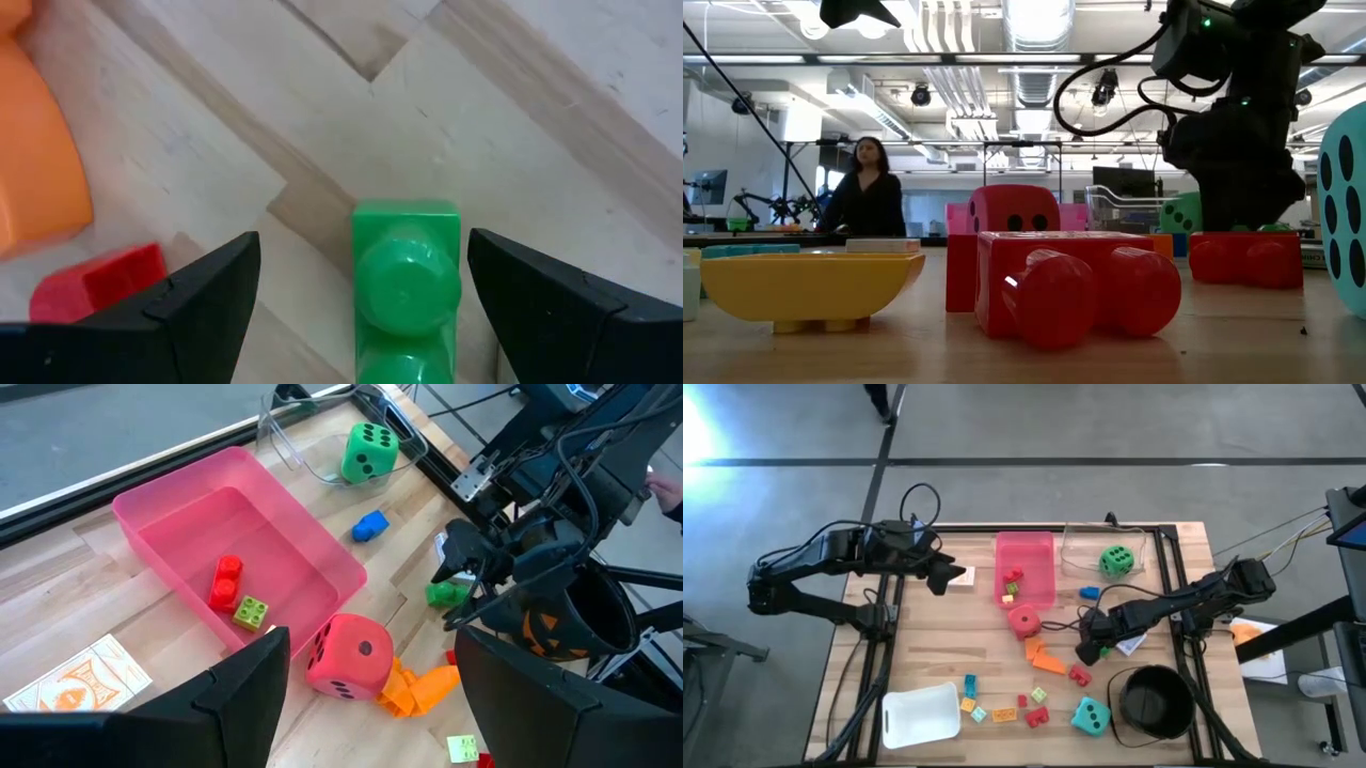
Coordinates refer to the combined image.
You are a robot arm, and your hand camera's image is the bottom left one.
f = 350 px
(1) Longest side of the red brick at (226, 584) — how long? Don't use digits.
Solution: sixty-nine millimetres
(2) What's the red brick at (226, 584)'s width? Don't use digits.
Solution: thirty-two millimetres
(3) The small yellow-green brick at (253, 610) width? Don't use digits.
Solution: thirty-three millimetres
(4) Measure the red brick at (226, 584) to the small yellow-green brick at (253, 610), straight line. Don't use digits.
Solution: forty-five millimetres
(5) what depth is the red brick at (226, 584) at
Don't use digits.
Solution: four hundred one millimetres
